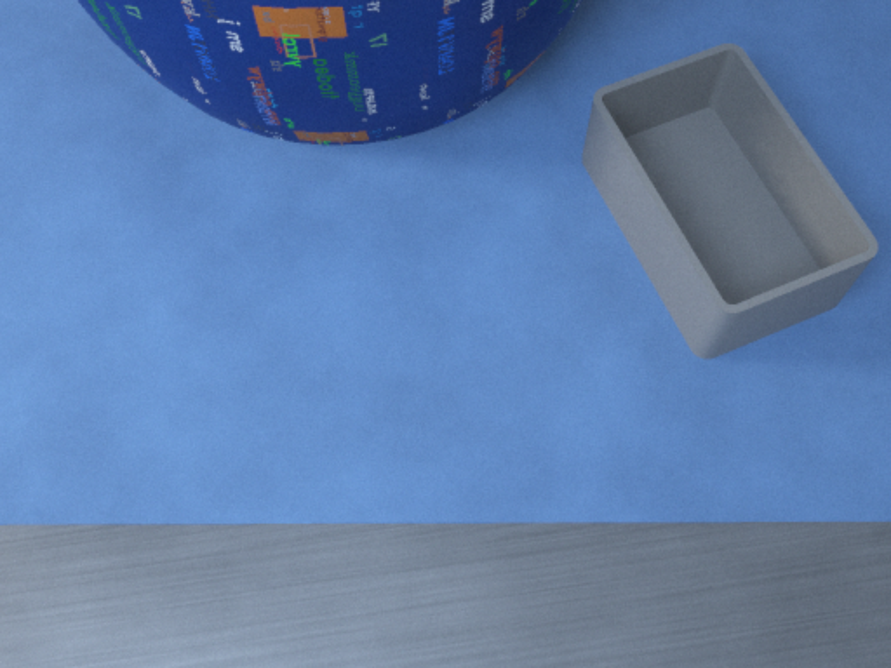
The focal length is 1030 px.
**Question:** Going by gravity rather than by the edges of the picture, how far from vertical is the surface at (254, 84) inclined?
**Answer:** 9°

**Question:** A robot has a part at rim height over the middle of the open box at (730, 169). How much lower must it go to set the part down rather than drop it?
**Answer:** 3 cm

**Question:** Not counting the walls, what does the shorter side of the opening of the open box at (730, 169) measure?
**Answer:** 5 cm

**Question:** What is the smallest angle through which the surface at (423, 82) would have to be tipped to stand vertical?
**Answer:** 11°

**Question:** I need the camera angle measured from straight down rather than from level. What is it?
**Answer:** 25°

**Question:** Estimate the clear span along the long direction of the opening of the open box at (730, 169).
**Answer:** 9 cm

